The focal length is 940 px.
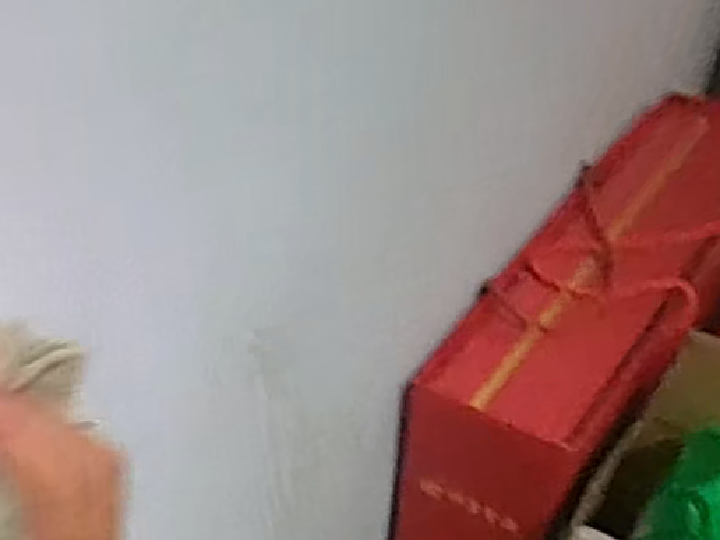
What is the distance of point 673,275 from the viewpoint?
0.74 metres

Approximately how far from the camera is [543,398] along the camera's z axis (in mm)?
627

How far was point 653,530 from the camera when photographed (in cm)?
67.1

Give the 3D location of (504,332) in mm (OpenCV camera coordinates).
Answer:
(101, 46, 694)

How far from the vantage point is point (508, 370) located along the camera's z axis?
0.66m

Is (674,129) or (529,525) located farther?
(674,129)

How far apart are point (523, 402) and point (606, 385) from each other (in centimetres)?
5.4

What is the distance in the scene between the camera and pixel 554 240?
2.534ft

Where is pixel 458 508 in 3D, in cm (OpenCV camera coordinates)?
(6.8, 16.7, 65.8)

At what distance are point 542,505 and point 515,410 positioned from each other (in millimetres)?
63

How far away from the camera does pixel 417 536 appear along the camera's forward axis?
2.304ft

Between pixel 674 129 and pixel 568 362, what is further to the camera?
pixel 674 129

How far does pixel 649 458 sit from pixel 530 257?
0.19m

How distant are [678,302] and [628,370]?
0.268 ft

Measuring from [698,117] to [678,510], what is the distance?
408mm

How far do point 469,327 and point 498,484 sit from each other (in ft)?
0.41

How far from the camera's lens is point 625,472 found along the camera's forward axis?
2.622ft

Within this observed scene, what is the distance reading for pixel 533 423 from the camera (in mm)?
604

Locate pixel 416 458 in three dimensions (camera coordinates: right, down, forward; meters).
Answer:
(0.039, 0.132, 0.661)

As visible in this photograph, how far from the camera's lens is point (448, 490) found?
0.66m
